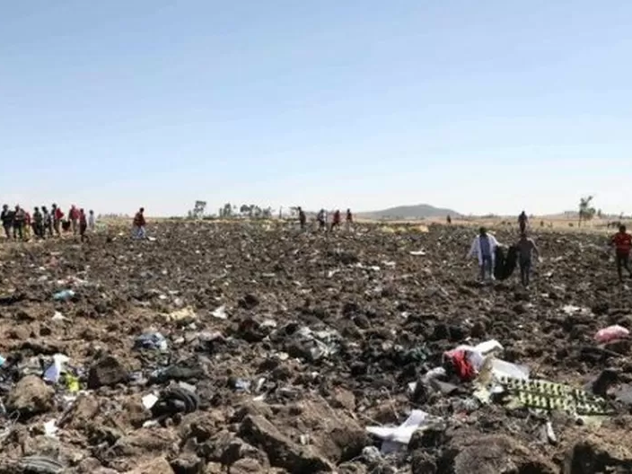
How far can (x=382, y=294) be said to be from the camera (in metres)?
15.3

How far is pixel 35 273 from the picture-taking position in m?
18.4

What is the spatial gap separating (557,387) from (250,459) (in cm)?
327

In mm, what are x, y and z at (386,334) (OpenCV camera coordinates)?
(1028, 1420, 10535)

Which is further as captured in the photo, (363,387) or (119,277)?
(119,277)

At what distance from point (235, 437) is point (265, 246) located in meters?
23.5

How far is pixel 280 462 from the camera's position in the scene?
218 inches

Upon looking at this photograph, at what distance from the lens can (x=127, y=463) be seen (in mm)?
5656

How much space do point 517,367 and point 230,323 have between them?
214 inches

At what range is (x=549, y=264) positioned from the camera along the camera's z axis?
22958 millimetres

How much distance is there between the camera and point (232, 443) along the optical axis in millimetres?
5562

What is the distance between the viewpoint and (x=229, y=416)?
6552mm

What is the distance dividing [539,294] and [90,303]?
350 inches

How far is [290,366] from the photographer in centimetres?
878

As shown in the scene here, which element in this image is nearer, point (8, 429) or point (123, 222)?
point (8, 429)

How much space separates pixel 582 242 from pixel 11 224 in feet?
86.6

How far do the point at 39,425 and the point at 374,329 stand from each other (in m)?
5.37

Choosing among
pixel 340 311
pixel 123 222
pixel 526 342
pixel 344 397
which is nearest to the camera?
pixel 344 397

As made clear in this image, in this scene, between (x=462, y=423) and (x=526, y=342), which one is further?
(x=526, y=342)

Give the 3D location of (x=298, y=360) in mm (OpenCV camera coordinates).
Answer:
(-222, 1573, 9246)

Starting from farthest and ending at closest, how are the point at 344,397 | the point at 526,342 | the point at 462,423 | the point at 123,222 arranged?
the point at 123,222
the point at 526,342
the point at 344,397
the point at 462,423

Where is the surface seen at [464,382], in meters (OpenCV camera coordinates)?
(1.56, 1.53, 7.56)

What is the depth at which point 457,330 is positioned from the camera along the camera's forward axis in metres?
9.93
